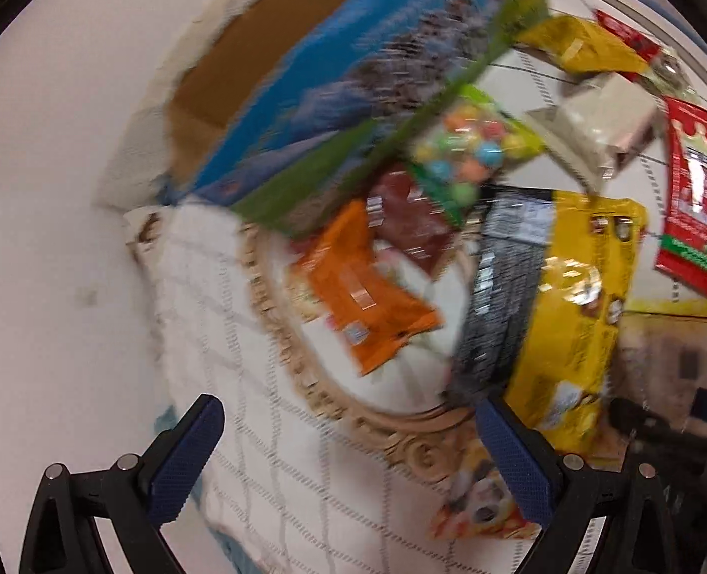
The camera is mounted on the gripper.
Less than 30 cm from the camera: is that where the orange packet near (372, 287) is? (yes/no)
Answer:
Yes.
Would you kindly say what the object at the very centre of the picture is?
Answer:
A shiny orange packet.
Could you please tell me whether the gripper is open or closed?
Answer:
It is open.
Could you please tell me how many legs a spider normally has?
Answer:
Eight legs.
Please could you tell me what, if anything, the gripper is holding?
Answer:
The gripper does not appear to be holding anything.
